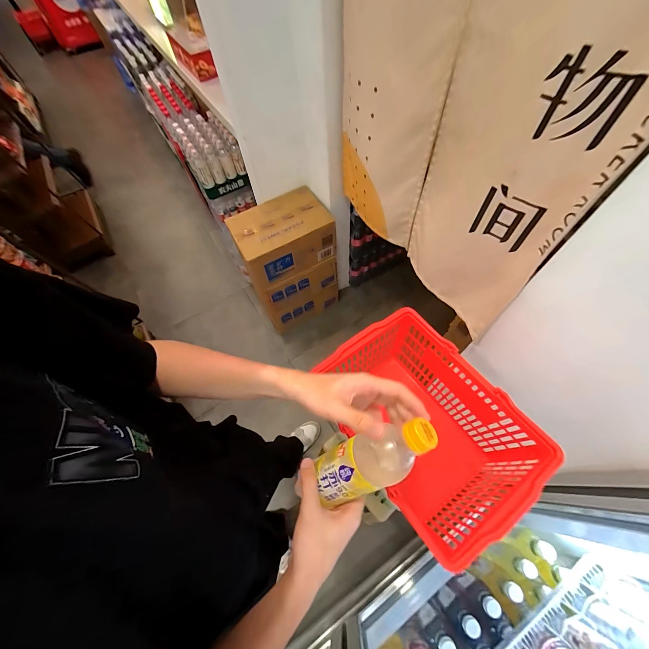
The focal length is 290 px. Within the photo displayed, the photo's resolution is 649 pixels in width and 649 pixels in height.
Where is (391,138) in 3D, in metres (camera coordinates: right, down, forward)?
(0.179, -0.501, 0.769)

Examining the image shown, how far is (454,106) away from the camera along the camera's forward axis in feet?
1.90

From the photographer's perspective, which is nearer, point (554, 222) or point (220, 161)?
point (554, 222)

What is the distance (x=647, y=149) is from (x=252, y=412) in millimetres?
1460

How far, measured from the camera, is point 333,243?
1.29 meters

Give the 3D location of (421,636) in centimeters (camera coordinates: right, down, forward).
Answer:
(28.7, 92.5, 84.5)

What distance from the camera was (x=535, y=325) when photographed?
661mm

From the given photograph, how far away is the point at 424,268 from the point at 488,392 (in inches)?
18.65

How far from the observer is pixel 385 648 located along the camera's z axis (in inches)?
33.92

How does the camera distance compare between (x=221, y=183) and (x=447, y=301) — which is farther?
(x=221, y=183)

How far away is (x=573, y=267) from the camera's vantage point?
530 mm

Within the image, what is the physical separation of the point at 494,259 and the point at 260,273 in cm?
86.5

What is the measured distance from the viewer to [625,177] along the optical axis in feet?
1.31

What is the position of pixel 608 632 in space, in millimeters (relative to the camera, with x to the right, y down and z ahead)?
(612, 664, 615)

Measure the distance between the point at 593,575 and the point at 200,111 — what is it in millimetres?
2680

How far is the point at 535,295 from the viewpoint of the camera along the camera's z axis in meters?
0.62

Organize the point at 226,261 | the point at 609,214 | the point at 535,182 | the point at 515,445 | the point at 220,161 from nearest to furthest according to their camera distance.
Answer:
the point at 609,214, the point at 535,182, the point at 515,445, the point at 220,161, the point at 226,261

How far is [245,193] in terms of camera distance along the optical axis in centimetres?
167.2

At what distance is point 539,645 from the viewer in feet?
2.22

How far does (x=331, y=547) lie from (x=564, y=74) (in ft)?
2.26

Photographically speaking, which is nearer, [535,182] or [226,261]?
[535,182]

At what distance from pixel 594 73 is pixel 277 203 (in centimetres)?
102.4

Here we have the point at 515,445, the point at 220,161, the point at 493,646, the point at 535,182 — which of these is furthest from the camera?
the point at 220,161
